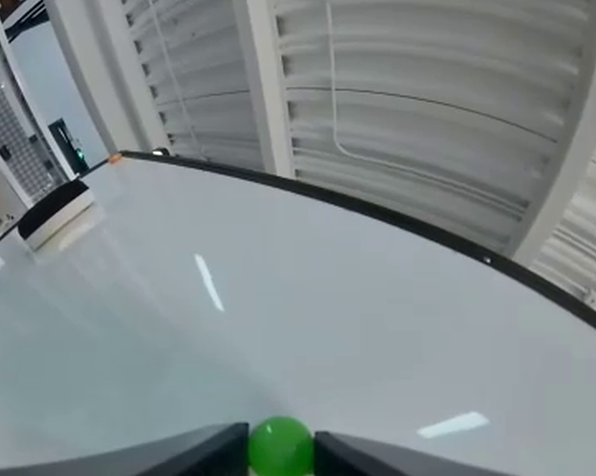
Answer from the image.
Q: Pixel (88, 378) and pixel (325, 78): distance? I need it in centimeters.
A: About 161.4 cm.
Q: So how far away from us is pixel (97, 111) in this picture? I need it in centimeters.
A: I'd say 223.6 cm.
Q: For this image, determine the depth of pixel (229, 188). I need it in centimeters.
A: Maybe 27.2 cm.
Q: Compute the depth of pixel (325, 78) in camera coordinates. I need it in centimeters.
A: 135.7 cm, roughly.
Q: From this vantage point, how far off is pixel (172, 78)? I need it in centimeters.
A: 196.5 cm, roughly.
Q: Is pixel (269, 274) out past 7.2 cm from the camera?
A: yes
